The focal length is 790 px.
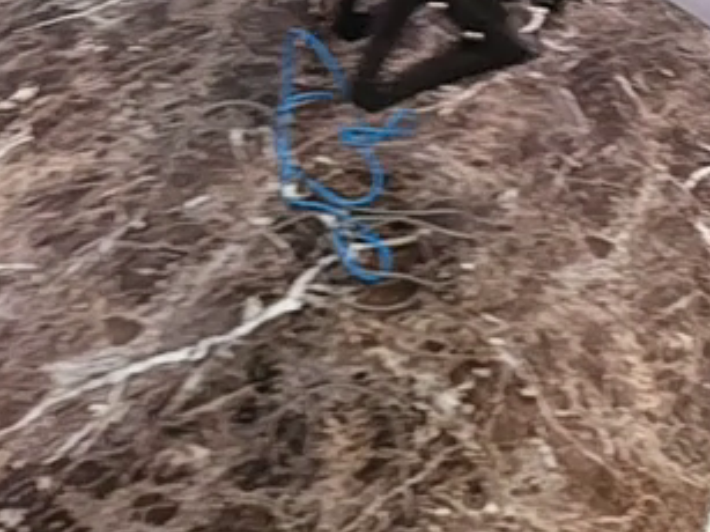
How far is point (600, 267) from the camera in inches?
15.90

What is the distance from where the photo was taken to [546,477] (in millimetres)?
328

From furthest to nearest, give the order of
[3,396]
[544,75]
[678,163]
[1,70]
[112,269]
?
1. [544,75]
2. [678,163]
3. [1,70]
4. [112,269]
5. [3,396]

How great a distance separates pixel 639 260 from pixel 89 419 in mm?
290

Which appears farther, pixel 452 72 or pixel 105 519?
pixel 452 72

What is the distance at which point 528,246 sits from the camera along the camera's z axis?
0.406 m

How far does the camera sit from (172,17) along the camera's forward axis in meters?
0.478

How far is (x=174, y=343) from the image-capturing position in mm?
341

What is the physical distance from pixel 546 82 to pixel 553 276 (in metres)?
0.158

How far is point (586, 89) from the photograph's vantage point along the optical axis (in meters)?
0.496

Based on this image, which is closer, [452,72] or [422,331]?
[452,72]

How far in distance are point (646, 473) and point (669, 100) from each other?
27.9cm

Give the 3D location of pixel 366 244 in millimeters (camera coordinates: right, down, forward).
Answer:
(6, -11, 389)

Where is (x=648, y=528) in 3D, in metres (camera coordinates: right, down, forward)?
(0.129, 0.114, 0.318)

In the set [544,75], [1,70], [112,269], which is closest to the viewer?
[112,269]

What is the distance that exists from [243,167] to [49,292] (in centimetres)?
12.1

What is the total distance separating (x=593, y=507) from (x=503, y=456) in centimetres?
4.6

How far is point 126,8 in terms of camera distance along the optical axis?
476 mm

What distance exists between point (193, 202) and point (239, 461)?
0.456 ft

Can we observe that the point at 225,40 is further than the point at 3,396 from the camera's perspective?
Yes

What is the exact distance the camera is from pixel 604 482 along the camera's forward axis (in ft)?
1.081

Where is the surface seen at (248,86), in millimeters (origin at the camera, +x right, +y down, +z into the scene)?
(-61, -103, 447)

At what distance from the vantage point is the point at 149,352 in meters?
0.336
